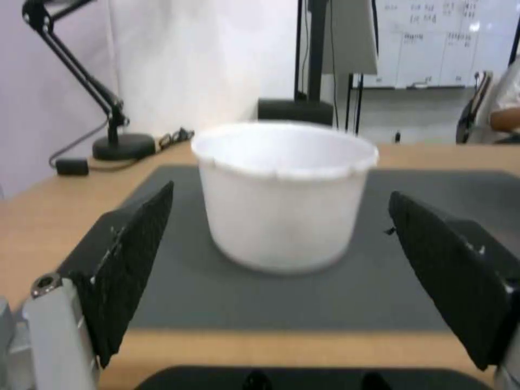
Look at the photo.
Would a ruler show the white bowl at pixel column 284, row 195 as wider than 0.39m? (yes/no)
no

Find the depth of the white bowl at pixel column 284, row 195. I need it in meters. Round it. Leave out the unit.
0.26

